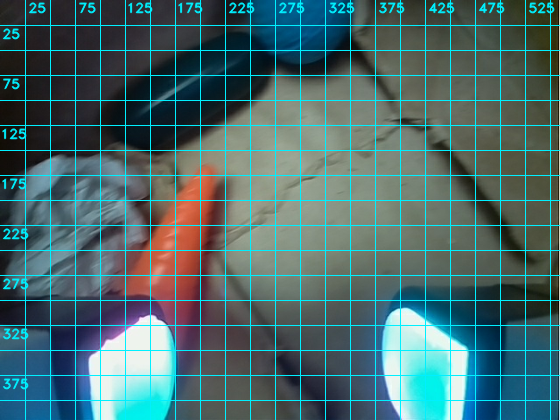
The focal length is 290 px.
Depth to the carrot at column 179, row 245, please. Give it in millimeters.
103 millimeters.
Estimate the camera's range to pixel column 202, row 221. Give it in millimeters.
107 millimeters.
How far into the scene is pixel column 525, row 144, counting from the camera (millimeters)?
106 millimeters.
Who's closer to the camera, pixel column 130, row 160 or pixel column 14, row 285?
Pixel column 14, row 285.
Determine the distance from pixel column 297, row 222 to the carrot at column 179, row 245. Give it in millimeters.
47 millimeters.
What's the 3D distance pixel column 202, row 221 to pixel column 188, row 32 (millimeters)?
77 millimeters.
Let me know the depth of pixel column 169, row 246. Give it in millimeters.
102 millimeters.
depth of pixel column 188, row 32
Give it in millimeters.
114 millimeters.
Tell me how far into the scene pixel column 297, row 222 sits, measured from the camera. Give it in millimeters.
118 millimeters.
